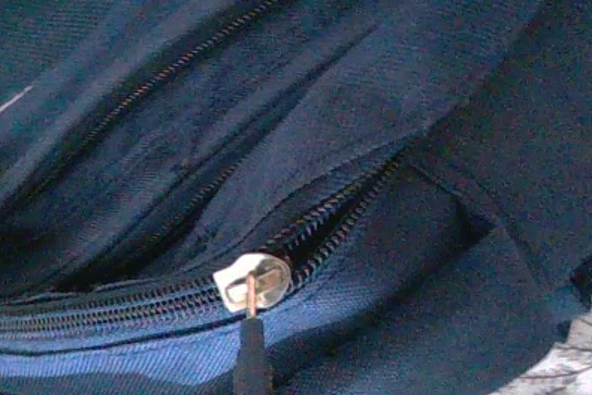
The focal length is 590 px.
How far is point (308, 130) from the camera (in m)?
0.11
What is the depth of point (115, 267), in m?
0.16
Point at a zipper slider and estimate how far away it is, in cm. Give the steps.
Pixel: (268, 271)
Endpoints: (221, 300), (287, 264)
Apparent span = √((287 - 221)² + (300 - 264)²) = 75 px
Actual span ≈ 1.3 cm
Depth = focal length · actual span / apparent span = 590 · 1.3 / 75 = 10.2 cm
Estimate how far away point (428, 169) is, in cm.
11.6
